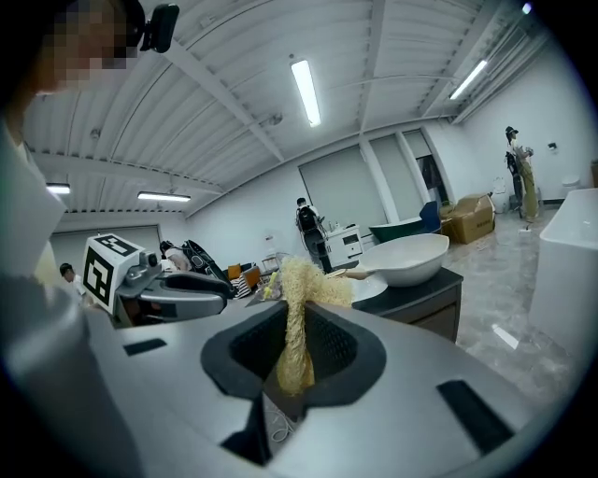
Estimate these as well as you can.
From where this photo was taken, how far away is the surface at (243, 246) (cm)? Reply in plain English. Roughly 372 centimetres.
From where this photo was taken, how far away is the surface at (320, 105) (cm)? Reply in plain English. Roughly 191 centimetres.
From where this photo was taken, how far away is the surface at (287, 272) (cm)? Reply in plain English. Roughly 11 centimetres.
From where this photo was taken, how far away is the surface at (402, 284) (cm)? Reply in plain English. Roughly 34 centimetres.
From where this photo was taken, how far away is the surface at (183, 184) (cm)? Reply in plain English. Roughly 244 centimetres.
